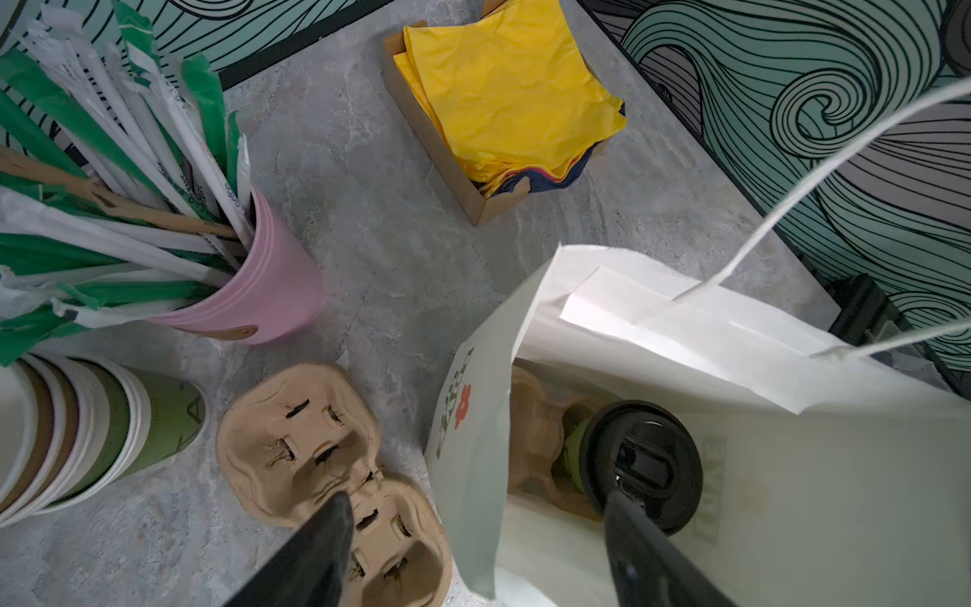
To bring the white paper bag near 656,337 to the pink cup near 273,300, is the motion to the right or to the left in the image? Left.
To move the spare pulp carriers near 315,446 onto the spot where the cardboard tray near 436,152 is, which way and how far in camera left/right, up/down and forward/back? 9.9 centimeters to the right, 28.3 centimeters up, 8.2 centimeters forward.
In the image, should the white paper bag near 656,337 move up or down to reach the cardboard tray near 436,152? Up.
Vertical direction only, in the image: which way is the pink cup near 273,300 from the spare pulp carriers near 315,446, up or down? Up.
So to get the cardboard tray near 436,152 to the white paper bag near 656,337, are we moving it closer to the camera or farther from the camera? Closer.
